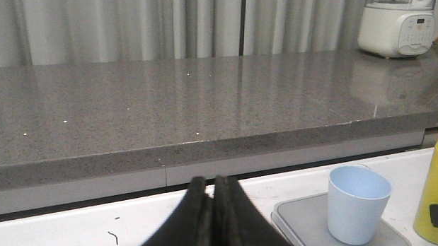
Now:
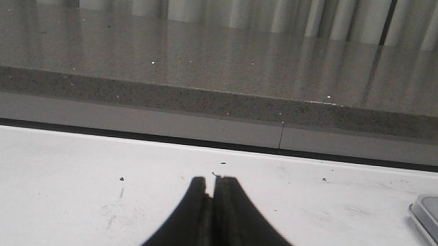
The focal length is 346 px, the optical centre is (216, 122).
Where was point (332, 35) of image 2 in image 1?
[199, 53]
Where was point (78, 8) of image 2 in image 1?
out of view
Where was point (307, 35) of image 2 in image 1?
[177, 58]
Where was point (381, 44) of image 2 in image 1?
[240, 54]
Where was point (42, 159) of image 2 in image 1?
out of view
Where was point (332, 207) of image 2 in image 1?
hidden
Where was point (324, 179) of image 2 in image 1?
hidden
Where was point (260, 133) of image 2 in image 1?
[146, 179]
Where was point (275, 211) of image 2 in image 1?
out of view
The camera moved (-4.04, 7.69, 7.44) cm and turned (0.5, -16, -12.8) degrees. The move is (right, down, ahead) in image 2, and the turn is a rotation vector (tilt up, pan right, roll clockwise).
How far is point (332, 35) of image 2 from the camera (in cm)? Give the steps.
Same point in image 1: (199, 53)
Lens distortion: small
Without the rotation = (199, 53) rotated by (-0.5, 16, 12.8) degrees = (312, 63)
Parallax in y = 63 − 35 = 28 px
Pixels from centre = 63 − 122 = -59 px
Depth = (focal length × move down − pixels from centre × move ahead) ÷ parallax = (346 × 7.69 − (-59) × 7.44) ÷ 28 = (2660.74 − (-438.96)) ÷ 28 = 3099.7 ÷ 28 = 110.7 cm
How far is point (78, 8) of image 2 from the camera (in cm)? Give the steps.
Same point in image 1: out of view, so can't triangulate
Depth by eye ≈ 108.9 cm
